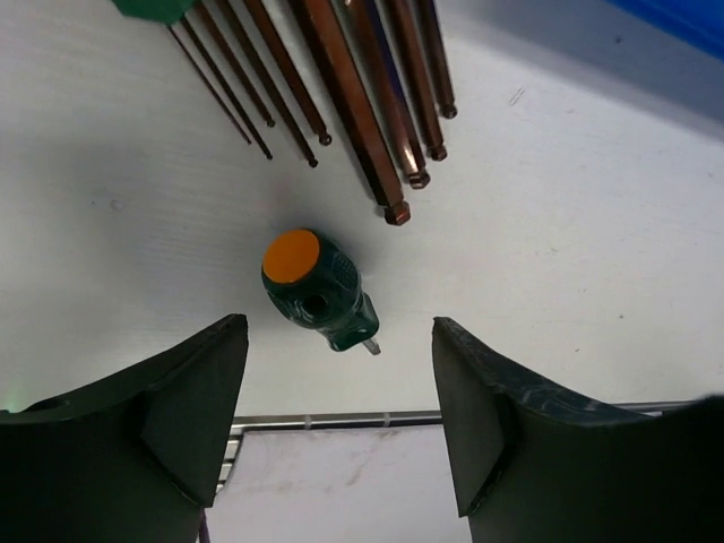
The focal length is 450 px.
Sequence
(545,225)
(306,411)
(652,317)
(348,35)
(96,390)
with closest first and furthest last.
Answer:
1. (96,390)
2. (348,35)
3. (545,225)
4. (306,411)
5. (652,317)

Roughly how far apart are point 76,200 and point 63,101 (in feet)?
0.109

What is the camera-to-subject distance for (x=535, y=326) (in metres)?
0.263

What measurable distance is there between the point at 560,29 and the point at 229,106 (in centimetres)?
11.0

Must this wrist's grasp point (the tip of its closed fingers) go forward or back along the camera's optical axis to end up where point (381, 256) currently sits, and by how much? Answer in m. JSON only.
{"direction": "forward", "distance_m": 0.044}

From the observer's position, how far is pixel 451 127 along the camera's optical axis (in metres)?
0.159

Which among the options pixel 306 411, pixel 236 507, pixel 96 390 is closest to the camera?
pixel 96 390

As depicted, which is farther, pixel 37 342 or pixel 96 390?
pixel 37 342

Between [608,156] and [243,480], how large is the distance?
0.943ft

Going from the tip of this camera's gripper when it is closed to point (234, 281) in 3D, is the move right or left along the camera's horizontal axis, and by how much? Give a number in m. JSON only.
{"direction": "left", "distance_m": 0.044}

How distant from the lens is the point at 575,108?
16.5 centimetres

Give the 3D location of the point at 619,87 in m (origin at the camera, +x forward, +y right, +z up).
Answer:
(0.164, 0.099, 0.070)

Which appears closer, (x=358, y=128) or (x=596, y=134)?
(x=358, y=128)

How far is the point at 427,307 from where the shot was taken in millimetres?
226

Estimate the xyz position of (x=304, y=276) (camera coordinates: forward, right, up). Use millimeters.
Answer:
(150, -16, 0)

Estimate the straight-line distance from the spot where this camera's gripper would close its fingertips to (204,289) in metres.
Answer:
0.066

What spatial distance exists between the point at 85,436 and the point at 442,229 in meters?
0.156

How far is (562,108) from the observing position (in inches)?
6.45

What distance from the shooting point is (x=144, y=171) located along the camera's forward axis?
143mm

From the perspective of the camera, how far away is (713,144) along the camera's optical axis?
19.6 centimetres

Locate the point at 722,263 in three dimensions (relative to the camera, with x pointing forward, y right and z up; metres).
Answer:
(0.267, 0.224, 0.008)

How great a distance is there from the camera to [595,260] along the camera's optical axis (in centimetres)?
23.3

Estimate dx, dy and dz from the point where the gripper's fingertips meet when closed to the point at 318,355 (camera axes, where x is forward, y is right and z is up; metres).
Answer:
(0.082, -0.013, -0.025)

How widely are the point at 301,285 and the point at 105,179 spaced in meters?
0.071

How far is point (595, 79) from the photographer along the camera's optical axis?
0.159 m

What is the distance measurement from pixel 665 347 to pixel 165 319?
1.136 feet

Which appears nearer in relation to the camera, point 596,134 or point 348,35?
point 348,35
